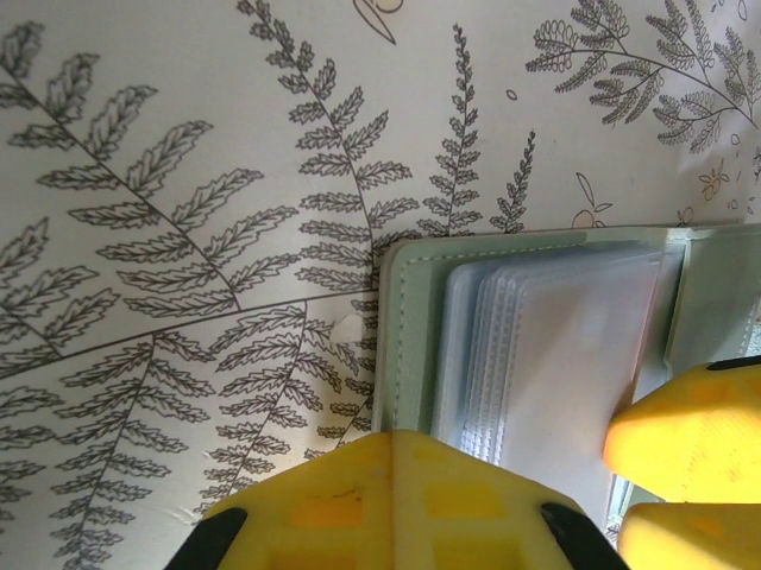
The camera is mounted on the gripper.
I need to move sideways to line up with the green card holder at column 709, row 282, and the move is 10.4 centimetres to the right.
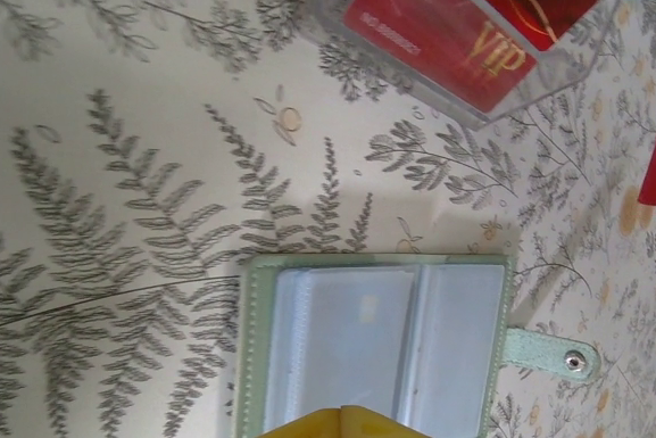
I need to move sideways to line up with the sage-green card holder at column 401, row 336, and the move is 2.6 centimetres to the right.
